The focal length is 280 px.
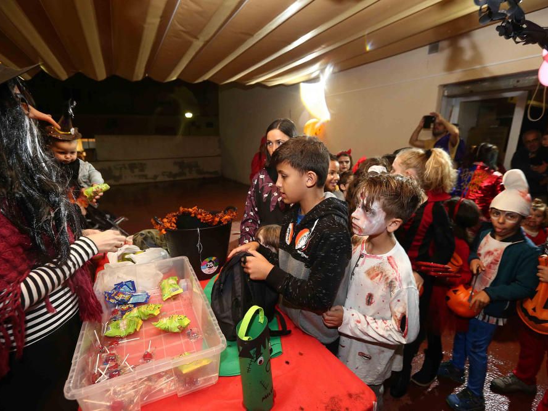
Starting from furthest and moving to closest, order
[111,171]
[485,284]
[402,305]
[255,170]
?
1. [111,171]
2. [255,170]
3. [485,284]
4. [402,305]

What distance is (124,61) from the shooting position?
5512 millimetres

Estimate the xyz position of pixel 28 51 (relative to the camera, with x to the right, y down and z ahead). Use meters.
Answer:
(-3.91, -2.45, 4.41)

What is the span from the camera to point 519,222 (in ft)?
5.50

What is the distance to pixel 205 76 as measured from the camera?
261 inches

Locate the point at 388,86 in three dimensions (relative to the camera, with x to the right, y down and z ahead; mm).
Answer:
(1870, -1939, 4506)

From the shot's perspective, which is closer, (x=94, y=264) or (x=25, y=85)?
(x=25, y=85)

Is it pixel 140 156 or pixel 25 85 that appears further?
pixel 140 156

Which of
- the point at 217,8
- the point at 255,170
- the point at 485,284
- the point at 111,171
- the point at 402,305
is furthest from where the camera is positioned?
the point at 111,171

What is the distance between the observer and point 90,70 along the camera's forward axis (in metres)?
6.05

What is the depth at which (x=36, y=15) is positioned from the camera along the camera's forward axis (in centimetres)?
332

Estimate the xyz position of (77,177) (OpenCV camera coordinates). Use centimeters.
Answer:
(-203, -29, 285)

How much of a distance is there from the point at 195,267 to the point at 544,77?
2.78 meters

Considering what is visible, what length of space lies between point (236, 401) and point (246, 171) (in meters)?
9.56

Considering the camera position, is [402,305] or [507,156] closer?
[402,305]

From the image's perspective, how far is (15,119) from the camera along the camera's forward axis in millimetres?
1027

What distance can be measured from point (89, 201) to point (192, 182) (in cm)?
925

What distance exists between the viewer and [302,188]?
1.32 meters

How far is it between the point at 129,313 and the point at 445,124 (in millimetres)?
3733

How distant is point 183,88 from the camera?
462 inches

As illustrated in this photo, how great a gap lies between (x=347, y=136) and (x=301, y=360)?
4936mm

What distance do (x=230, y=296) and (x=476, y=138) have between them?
13.6 ft

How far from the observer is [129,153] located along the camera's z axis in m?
11.0
